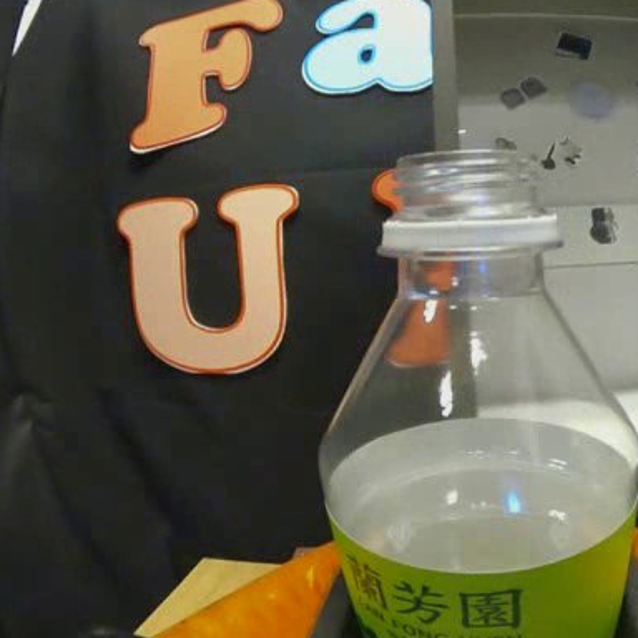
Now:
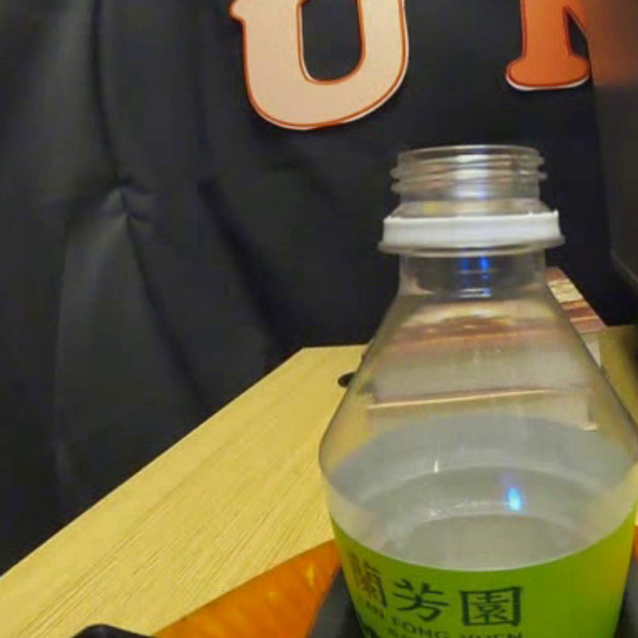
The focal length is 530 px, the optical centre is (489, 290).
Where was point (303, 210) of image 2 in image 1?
[192, 442]
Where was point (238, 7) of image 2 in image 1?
[124, 221]
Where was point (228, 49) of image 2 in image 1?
[117, 266]
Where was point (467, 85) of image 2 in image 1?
[342, 346]
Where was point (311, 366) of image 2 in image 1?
[208, 594]
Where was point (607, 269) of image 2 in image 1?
hidden
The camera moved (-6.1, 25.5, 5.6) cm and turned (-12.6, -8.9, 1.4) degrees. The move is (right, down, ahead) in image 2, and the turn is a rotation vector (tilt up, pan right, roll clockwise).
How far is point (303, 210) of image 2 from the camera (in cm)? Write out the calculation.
Same point in image 1: (192, 442)
Lens distortion: too large to triangulate
Depth ≈ 77.5 cm
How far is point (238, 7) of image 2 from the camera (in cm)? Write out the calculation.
Same point in image 1: (124, 221)
Lens distortion: too large to triangulate
Depth ≈ 67.5 cm
